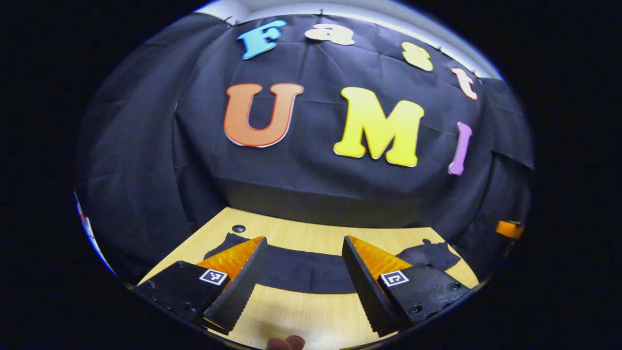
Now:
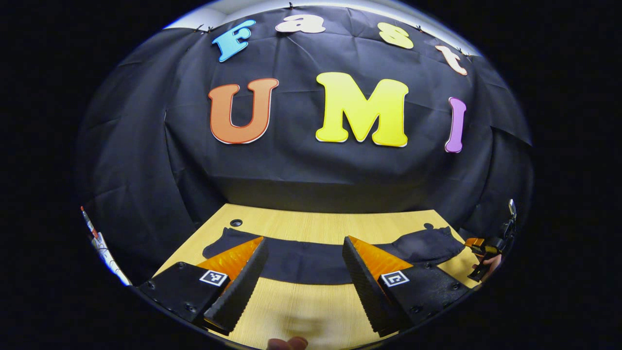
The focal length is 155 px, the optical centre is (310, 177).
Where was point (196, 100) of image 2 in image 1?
[213, 95]
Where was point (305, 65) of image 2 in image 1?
[330, 76]
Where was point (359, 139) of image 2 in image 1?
[374, 156]
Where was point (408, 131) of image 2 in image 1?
[419, 152]
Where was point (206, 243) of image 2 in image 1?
[207, 247]
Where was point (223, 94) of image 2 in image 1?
[243, 93]
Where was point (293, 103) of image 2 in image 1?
[315, 113]
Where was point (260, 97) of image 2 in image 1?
[282, 102]
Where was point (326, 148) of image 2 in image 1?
[342, 161]
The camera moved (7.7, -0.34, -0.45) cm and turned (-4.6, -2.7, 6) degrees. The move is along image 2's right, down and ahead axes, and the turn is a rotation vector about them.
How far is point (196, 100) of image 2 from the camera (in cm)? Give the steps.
In image 1: (213, 95)
Lens distortion: too large to triangulate
Estimated depth: about 51.0 cm
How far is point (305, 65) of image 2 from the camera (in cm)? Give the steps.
In image 1: (330, 76)
Lens distortion: too large to triangulate
Estimated depth: about 44.7 cm
